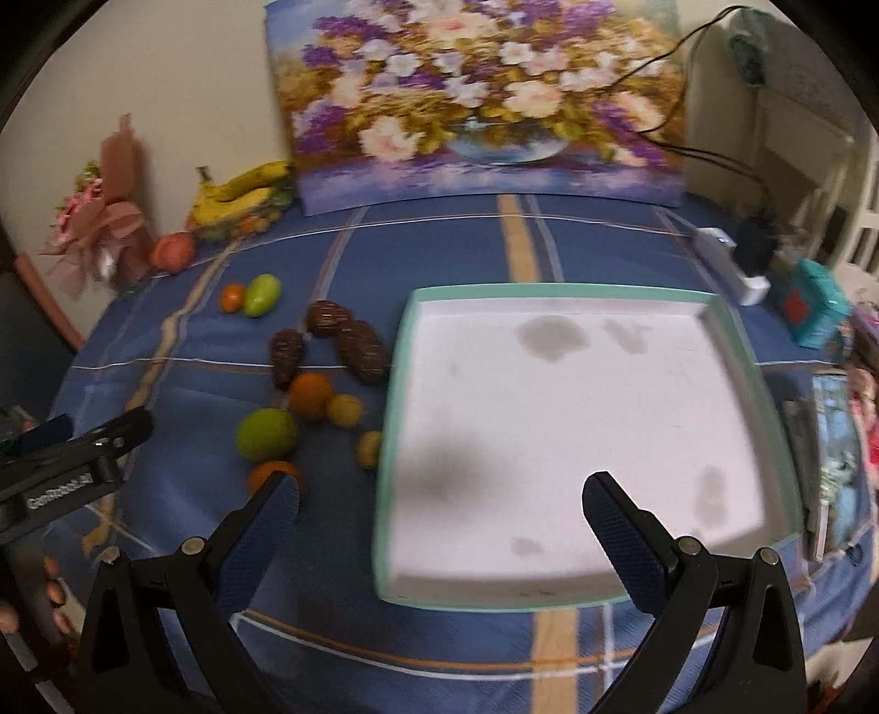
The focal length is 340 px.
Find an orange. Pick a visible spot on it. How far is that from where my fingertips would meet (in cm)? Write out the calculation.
Where the fingertips would meet: at (440, 469), depth ≈ 12.9 cm
Orange: at (309, 390), depth ≈ 23.5 cm
Ahead = object depth − fingertip depth = 23.5 − 12.9 = 10.6 cm
Right of the fingertips ≈ -9.5 cm
Down from the fingertips ≈ -2.7 cm
Total distance = √(ahead² + right² + down²) = √(10.6² + (-9.5)² + (-2.7)²) = 14.5 cm
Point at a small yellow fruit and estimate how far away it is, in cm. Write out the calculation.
Position in the image: (343, 410)
Opposite edges: (345, 394), (345, 428)
Span in pixels = 428 − 394 = 34 px
Actual span ≈ 2.4 cm
Depth = focal length × actual span ÷ span in pixels = 340 × 2.4 ÷ 34 = 24.0 cm
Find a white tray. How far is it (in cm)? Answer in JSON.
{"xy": [523, 390], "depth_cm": 24.1}
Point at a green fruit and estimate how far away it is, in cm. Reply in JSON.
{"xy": [267, 432], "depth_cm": 21.4}
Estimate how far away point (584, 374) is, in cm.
24.1
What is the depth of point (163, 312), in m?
0.38
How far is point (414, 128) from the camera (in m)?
0.36
